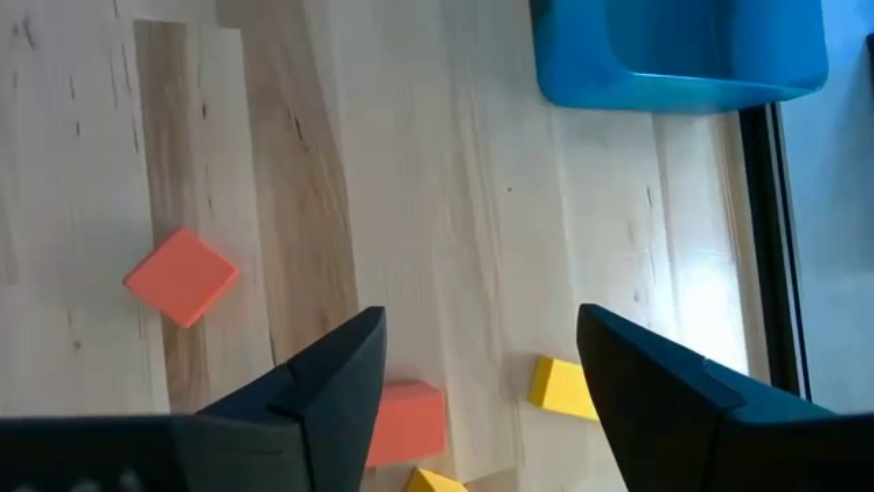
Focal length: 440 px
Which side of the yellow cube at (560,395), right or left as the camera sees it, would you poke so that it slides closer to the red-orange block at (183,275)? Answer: right
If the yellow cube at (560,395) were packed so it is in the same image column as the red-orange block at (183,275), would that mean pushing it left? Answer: yes
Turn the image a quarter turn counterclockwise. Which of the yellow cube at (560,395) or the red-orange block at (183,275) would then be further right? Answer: the yellow cube
